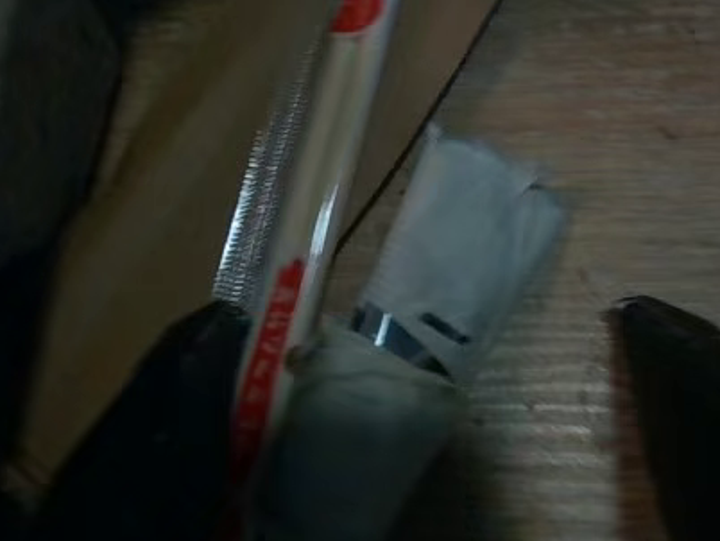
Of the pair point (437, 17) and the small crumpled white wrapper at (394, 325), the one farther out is point (437, 17).
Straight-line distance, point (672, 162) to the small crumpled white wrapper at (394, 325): 5.6 centimeters.
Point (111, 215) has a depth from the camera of 12.1 centimeters.
